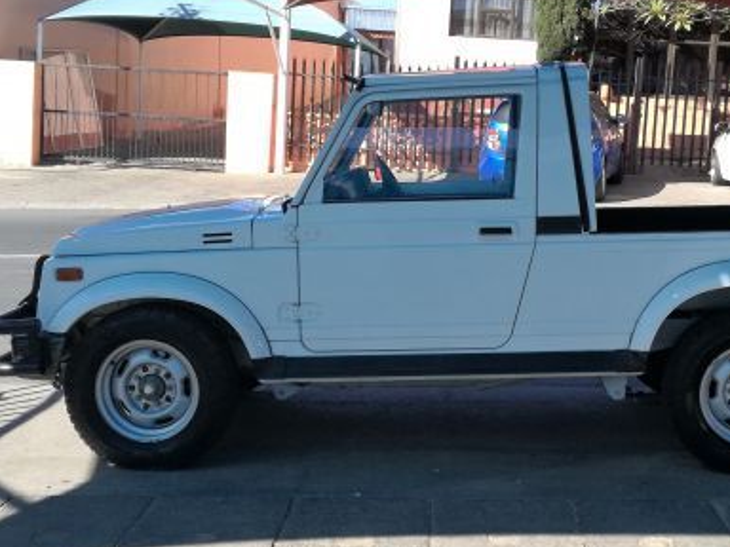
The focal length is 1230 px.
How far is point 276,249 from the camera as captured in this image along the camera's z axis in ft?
18.0

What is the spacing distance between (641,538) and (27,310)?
302 cm

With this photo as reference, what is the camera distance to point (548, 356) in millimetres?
5424

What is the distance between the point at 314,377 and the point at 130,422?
0.91 metres

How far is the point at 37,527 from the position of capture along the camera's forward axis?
5.17m

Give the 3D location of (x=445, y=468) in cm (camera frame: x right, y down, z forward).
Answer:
(39, 93, 584)

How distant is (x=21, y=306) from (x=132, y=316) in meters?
0.74

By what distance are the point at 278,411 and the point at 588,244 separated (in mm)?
2279

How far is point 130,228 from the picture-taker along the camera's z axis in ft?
18.5

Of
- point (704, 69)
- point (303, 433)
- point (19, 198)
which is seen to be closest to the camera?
point (303, 433)

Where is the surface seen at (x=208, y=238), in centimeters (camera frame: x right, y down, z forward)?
(-69, -16, 552)

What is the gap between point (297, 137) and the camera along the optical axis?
21961 millimetres

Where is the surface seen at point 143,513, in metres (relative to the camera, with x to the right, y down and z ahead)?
(-0.93, 1.01, 5.28)

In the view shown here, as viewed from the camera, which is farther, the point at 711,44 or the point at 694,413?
the point at 711,44

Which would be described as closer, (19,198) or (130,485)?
(130,485)

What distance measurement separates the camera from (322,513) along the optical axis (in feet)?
17.2

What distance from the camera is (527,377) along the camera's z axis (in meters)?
5.44

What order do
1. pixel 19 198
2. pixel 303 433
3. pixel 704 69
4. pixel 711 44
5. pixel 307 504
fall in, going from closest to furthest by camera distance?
pixel 307 504
pixel 303 433
pixel 19 198
pixel 711 44
pixel 704 69

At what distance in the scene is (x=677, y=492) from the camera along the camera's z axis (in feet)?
17.7

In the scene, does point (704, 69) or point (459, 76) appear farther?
point (704, 69)

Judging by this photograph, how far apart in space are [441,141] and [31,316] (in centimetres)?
209

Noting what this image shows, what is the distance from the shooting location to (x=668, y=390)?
5.42m

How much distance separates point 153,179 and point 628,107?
9.03 m
